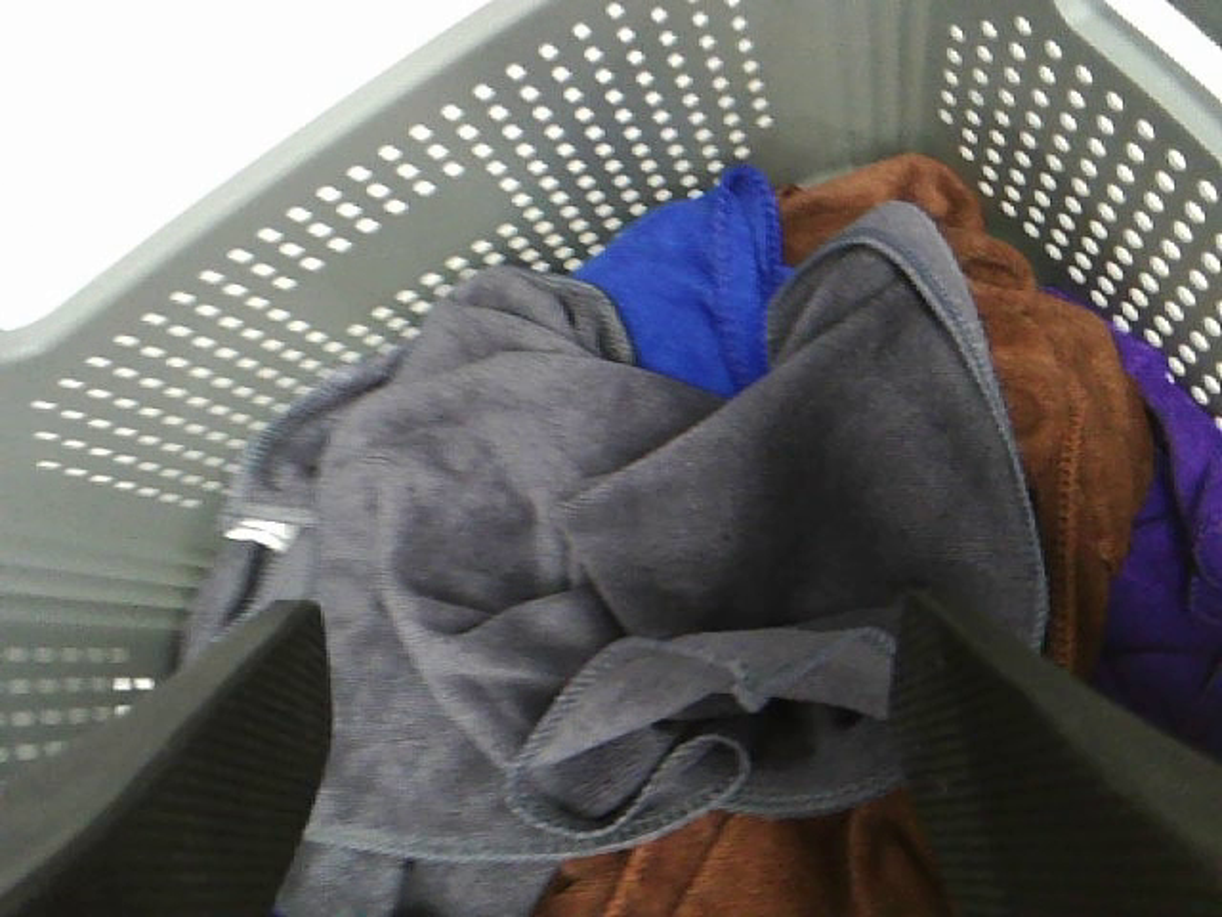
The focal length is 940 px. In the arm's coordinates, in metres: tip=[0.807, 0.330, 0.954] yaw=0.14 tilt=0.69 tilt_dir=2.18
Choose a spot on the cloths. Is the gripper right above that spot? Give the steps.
Cloths: pixel (669, 476)
Going straight down, the gripper lands at: (716, 659)
Offset right in the image ≈ -0.023 m
Offset up in the image ≈ 0.045 m
Image right, in the arm's axes = (cos(yaw), sin(yaw)) = (cos(0.14), sin(0.14)) = (0.990, 0.140)
Image up, in the arm's axes = (-sin(yaw), cos(yaw)) = (-0.140, 0.990)
Move = offset right * image right + offset up * image up = -0.023 * (0.990, 0.140) + 0.045 * (-0.140, 0.990) = (-0.029, 0.041) m
Target = tip + move = (0.807, 0.330) + (-0.029, 0.041) = (0.778, 0.371) m
Distance to move = sqrt((-0.029)^2 + 0.041^2) = 0.050 m
Lined up (within 0.02 m)? 0.050 >= 0.02, so no
